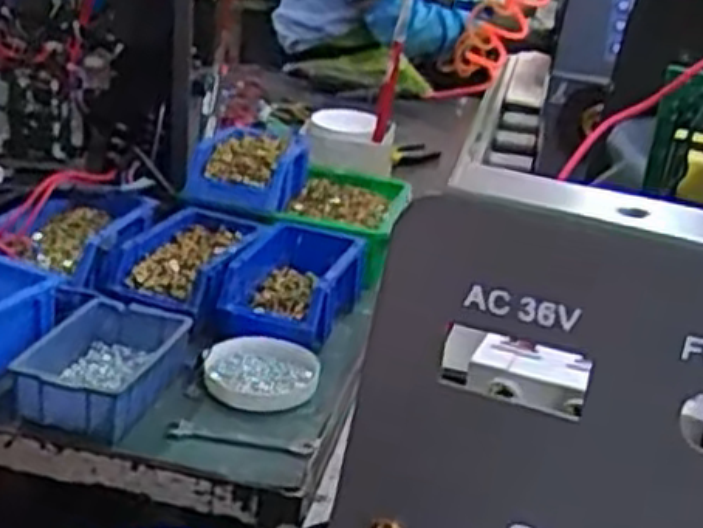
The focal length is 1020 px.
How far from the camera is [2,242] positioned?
3.301 ft

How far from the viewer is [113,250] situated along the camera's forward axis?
1046 mm

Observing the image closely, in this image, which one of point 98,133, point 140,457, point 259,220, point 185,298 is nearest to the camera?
point 140,457

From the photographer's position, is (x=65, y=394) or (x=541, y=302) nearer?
(x=541, y=302)

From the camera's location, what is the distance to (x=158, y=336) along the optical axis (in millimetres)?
943

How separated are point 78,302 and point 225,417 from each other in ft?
0.671

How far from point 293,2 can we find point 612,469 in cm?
235.0

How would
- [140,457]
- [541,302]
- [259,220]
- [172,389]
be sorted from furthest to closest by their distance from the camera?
[259,220] → [172,389] → [140,457] → [541,302]

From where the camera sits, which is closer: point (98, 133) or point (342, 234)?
point (342, 234)

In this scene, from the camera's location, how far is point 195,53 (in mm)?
1258

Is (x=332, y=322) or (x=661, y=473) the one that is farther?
(x=332, y=322)

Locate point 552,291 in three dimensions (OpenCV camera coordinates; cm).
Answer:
(4.0, 0.6, 20.3)

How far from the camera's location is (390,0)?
7.375 ft

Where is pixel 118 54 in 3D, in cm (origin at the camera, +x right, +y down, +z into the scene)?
(-29.1, -26.1, 128.7)

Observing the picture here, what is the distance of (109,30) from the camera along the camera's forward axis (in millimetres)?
1298

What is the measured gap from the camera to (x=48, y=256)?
41.56 inches

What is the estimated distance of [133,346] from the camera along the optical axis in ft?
3.098

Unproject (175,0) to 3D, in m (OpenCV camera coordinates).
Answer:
(-0.208, -0.311, 1.221)

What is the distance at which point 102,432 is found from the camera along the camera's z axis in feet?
2.723

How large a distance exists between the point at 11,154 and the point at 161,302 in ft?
1.528

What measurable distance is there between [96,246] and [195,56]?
13.61 inches

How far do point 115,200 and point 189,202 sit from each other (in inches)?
3.24

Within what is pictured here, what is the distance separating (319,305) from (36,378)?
0.296 metres
